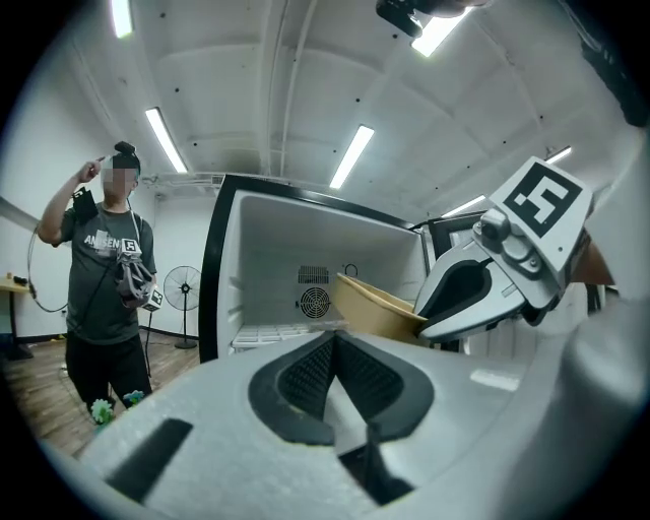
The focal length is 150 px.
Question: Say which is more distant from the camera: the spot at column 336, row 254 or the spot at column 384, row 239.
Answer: the spot at column 336, row 254

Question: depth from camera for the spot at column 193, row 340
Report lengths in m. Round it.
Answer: approx. 2.2 metres

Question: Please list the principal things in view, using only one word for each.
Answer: Grippers, container, compartment, person, fan, lights, marker, floor

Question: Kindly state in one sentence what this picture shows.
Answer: The picture shows two grippers and a tan container in front of an open, white-lined compartment, while a person stands to the left.

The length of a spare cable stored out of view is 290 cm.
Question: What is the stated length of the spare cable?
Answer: The stated length of the spare cable is 290 cm.

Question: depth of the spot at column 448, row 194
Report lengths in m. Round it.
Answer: approx. 3.5 metres

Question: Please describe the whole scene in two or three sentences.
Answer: A gripper with dark, ridged jaws is in the foreground, facing an open, white-lined compartment with a dark frame. A second gripper bearing a black-and-white marker is at the right, next to a tan container. A person with a blurred face stands at the left in a white room with ceiling lights and a fan.

